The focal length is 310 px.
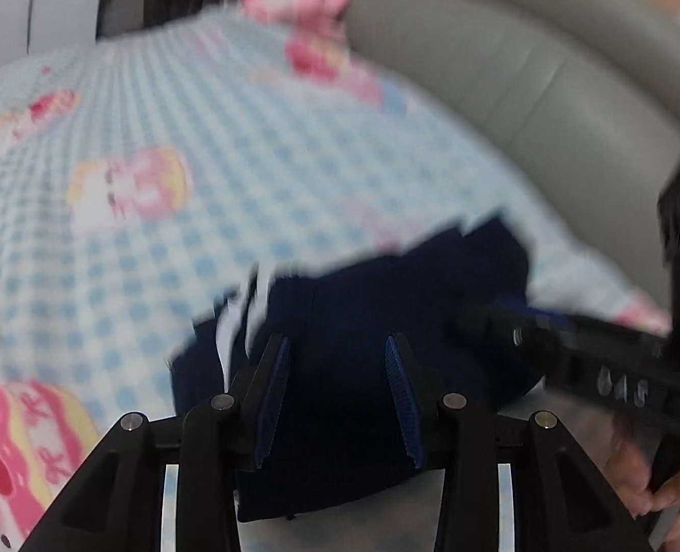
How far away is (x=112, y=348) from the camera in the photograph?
0.535 feet

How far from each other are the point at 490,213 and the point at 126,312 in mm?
329

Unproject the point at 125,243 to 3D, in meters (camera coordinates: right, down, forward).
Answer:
(-0.175, -0.024, 0.211)

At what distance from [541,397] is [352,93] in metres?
0.370

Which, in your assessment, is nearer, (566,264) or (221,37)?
(566,264)

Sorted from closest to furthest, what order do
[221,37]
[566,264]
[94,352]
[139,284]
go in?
[94,352]
[139,284]
[566,264]
[221,37]

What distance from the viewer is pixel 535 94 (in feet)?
1.079

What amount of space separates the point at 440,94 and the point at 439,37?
11.7cm

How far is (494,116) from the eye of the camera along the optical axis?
370mm

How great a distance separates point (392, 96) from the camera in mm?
352

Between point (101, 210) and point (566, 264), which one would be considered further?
point (566, 264)

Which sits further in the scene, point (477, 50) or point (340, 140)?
point (477, 50)

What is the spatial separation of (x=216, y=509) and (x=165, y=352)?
0.151 meters

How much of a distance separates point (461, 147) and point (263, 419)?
0.365 metres

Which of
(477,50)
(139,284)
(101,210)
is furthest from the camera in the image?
(477,50)

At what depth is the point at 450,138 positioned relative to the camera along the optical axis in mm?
339

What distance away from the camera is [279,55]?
37.6 cm

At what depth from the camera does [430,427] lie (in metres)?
0.071

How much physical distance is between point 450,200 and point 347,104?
0.162 meters

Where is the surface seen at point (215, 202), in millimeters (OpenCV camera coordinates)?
(-105, -61, 244)

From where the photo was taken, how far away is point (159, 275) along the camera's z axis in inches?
7.87

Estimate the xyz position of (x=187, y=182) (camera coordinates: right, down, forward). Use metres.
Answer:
(-0.140, -0.084, 0.252)

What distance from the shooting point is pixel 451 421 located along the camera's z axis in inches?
2.76
